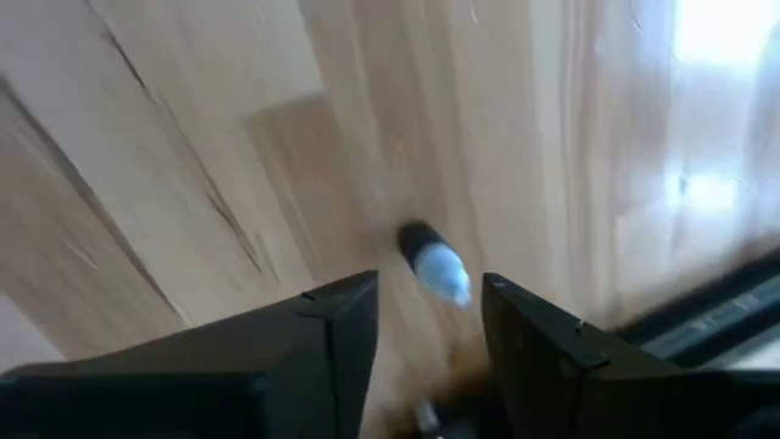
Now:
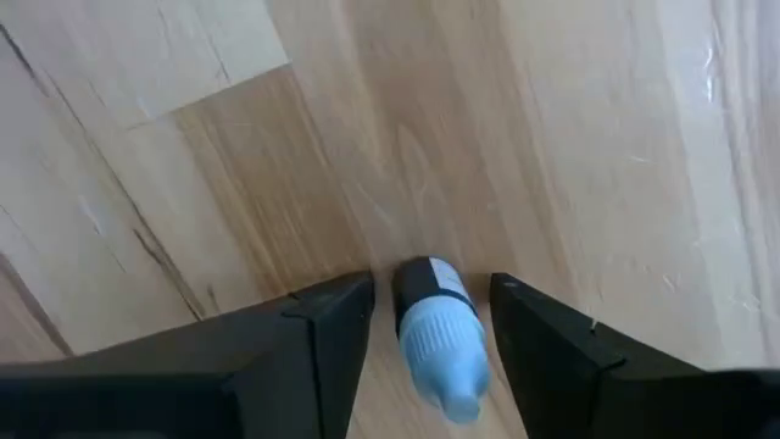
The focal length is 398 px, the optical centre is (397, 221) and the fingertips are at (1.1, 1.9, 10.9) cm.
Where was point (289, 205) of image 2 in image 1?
[318, 184]
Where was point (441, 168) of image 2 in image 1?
[413, 162]
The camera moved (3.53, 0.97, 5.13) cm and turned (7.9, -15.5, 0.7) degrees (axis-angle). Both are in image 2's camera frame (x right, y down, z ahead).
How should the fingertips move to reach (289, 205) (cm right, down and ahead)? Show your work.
Same point in image 1: (318, 184)
Lens distortion: small
Without the rotation = (318, 184) rotated by (-7.9, 15.5, -0.7) degrees = (427, 240)
Parallax in x = 427 − 289 = 138 px
Pixels from centre = 427 − 397 = 30 px
Depth = (focal length × move right − pixels from centre × move ahead) / parallax = (398 × 3.53 − 30 × 5.13) / 138 = (1404.94 − 153.9) / 138 = 1251.04 / 138 = 9.1 cm
Right of the camera = (x − centre x) × depth / focal length = (289 − 397) × 9.1 / 398 = -2.5 cm
Down from the camera = (y − centre y) × depth / focal length = (205 − 221) × 9.1 / 398 = -0.4 cm
From the fingertips = (right, down, depth) − fingertips = (-2.5, -0.4, 9.1) − (1.1, 1.9, 10.9) = (-3.6, -2.3, -1.8) cm
Would the fingertips close on that exact spot? no
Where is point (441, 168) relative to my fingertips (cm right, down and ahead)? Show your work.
Same point in image 1: (413, 162)
Lens distortion: small
Without the rotation = (413, 162) rotated by (-7.9, 15.5, -0.7) degrees = (524, 215)
Parallax in x = 524 − 441 = 83 px
Pixels from centre = 524 − 397 = 127 px
Depth = (focal length × move right − pixels from centre × move ahead) / parallax = (398 × 3.53 − 127 × 5.13) / 83 = (1404.94 − 651.51) / 83 = 753.43 / 83 = 9.1 cm
Right of the camera = (x − centre x) × depth / focal length = (441 − 397) × 9.1 / 398 = 1.0 cm
Down from the camera = (y − centre y) × depth / focal length = (168 − 221) × 9.1 / 398 = -1.2 cm
From the fingertips = (right, down, depth) − fingertips = (1.0, -1.2, 9.1) − (1.1, 1.9, 10.9) = (-0.1, -3.1, -1.8) cm
Would the fingertips close on that exact spot? no
